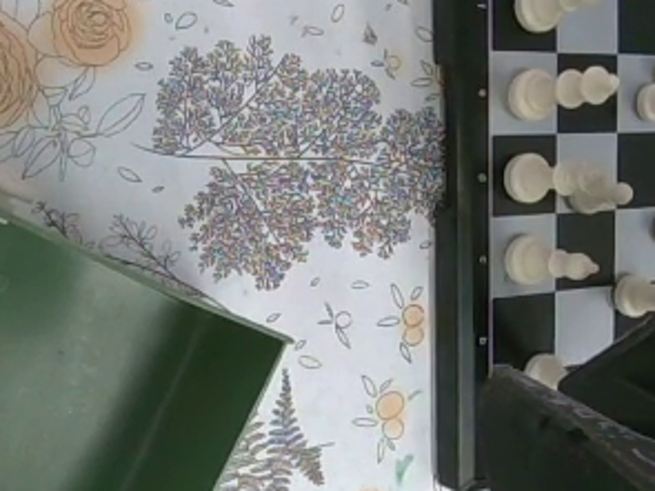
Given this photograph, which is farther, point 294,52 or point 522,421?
point 294,52

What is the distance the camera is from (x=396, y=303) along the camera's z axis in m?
0.35

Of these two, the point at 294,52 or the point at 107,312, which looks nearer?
the point at 107,312

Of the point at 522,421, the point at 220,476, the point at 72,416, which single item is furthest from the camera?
the point at 72,416

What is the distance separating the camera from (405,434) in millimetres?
352

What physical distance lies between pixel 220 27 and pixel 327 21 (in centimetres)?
4.3

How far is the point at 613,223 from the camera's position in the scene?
14.70 inches

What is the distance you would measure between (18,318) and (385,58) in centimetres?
16.7

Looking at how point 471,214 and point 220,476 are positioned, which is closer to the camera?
point 220,476

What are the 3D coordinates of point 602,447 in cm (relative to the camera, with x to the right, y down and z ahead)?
(3.2, 2.4, 10.6)

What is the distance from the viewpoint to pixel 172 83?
0.30 metres

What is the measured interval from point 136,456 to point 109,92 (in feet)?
0.41

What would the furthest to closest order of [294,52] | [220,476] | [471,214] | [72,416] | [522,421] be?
[471,214]
[294,52]
[72,416]
[220,476]
[522,421]

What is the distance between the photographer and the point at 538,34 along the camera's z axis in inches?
13.72

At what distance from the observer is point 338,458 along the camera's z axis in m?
0.34

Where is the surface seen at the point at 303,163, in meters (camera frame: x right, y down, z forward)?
(-0.010, -0.030, 0.323)

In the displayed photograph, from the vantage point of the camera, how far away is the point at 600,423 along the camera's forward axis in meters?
0.12

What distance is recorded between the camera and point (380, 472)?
348 mm

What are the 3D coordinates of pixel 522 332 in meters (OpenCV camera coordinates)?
(0.077, 0.035, 0.356)

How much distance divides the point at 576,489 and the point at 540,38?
26.9cm

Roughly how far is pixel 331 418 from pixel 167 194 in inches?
4.28

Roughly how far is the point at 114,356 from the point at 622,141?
0.23 m

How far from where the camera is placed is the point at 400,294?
347 millimetres
